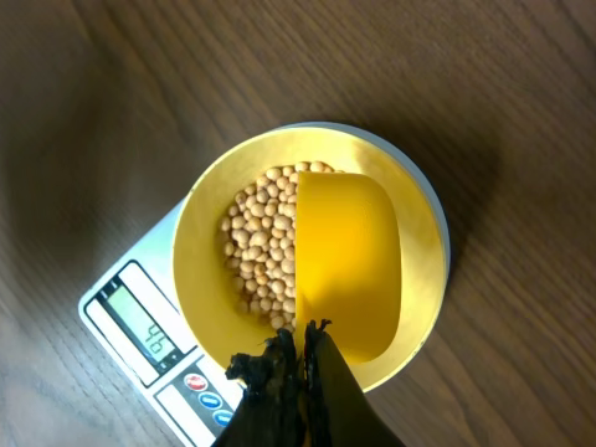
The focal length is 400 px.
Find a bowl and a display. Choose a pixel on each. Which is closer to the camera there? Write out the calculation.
Bowl: pixel (230, 333), depth ~ 19.7 cm
Display: pixel (158, 345), depth ~ 25.3 cm
Comparison: 19.7 < 25.3
Closer: bowl
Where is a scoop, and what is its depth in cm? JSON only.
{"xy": [348, 260], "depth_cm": 11.5}
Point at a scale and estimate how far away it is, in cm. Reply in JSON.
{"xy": [130, 314], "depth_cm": 25.4}
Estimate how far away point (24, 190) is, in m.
0.277
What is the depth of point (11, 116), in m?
0.275
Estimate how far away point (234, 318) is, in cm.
20.5
